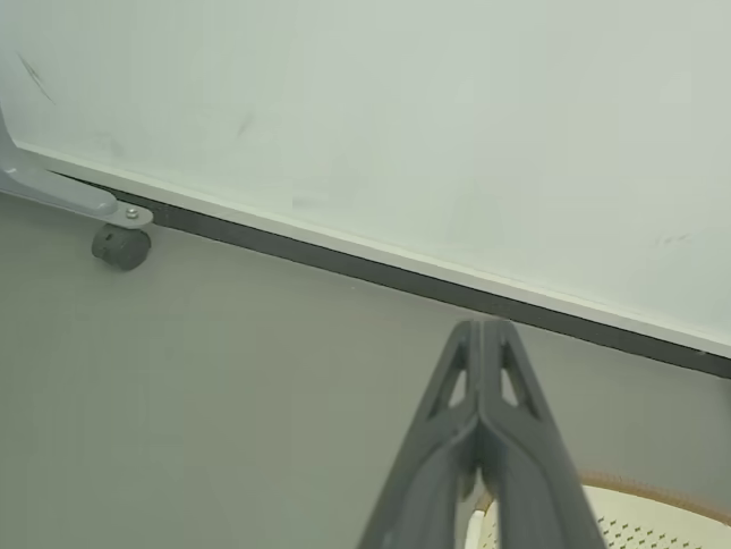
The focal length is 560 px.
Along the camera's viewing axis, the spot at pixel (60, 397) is 59.9 centimetres out.
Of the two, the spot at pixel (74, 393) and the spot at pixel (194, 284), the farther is the spot at pixel (194, 284).
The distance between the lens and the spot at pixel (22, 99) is 76.5 centimetres.
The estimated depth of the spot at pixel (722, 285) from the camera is 66.6 centimetres.
